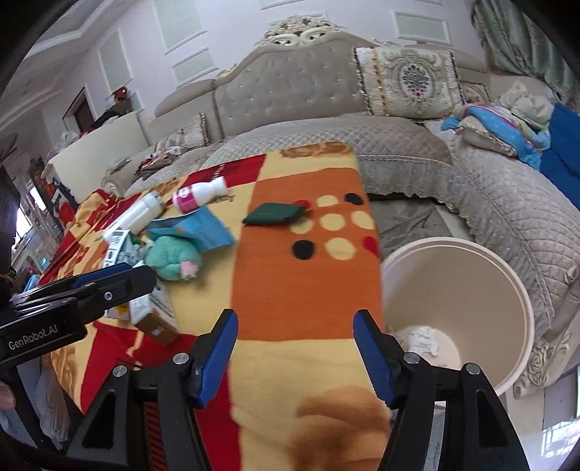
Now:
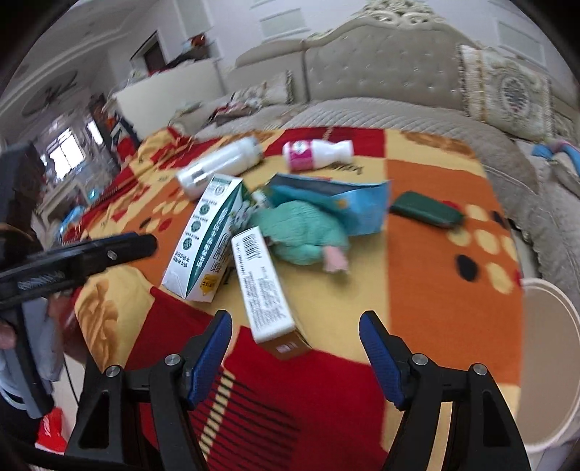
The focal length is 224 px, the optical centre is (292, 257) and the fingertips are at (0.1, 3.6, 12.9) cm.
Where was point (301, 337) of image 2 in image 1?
[166, 324]
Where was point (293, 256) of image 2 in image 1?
[164, 274]
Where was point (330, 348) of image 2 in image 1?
[190, 331]
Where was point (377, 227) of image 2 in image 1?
[230, 239]
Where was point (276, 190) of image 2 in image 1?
[150, 232]
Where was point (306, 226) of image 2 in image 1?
[166, 251]
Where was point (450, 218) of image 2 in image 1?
[288, 214]
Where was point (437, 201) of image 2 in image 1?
[288, 203]
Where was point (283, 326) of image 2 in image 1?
[144, 312]
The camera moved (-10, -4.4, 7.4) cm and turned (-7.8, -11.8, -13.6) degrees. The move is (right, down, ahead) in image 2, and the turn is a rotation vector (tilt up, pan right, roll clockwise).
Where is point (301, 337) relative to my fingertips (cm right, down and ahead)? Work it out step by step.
Match in image 1: (166, 324)
Lens distortion: too large to triangulate
Depth: about 14.0 cm
Right of the camera: about 0.6 cm
Down from the camera: about 5.2 cm
Offset = (right, down, depth) - fingertips = (0.6, 5.2, 14.0) - (0.1, 3.6, 12.9) = (0.5, 1.6, 1.1) cm
Is that point where the fingertips would close? maybe
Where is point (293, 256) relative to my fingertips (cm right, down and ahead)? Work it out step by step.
Match in image 1: (164, 274)
Lens distortion: too large to triangulate
Depth: about 19.1 cm
Right of the camera = (x - centre x) * depth / focal length = (293 - 292) * 19.1 / 224 = 0.1 cm
Down from the camera = (y - centre y) * depth / focal length = (256 - 257) * 19.1 / 224 = -0.1 cm
Offset = (right, down, depth) - fingertips = (0.1, -0.1, 19.1) - (0.1, 3.6, 12.9) = (0.0, -3.7, 6.2) cm
Is that point where the fingertips would close? no
